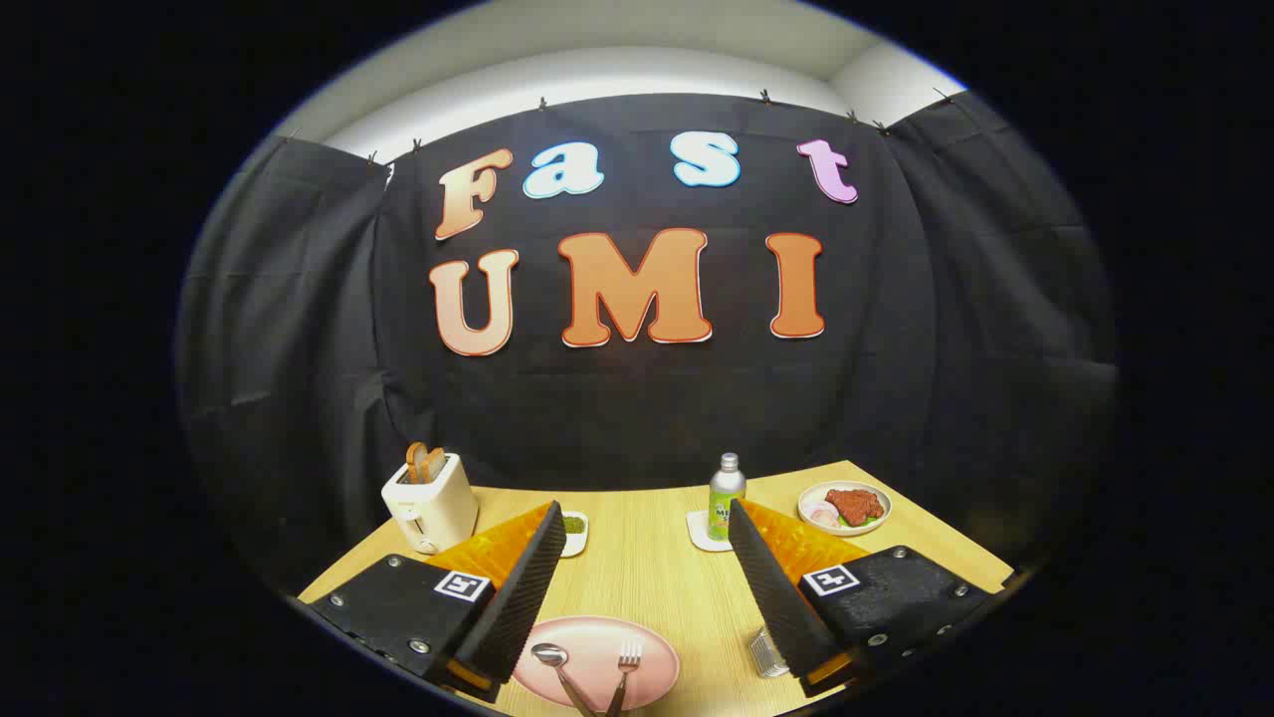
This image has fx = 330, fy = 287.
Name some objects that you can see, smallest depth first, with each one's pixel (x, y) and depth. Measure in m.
1. white toaster: [436, 516], 0.391 m
2. green bottle: [729, 483], 0.456 m
3. bread slice: [416, 457], 0.462 m
4. cooked meat: [856, 506], 0.466 m
5. small white dish: [697, 521], 0.548 m
6. orange letter: [477, 177], 0.700 m
7. orange letter: [668, 272], 0.715 m
8. orange letter: [798, 317], 0.726 m
9. orange letter: [446, 278], 0.733 m

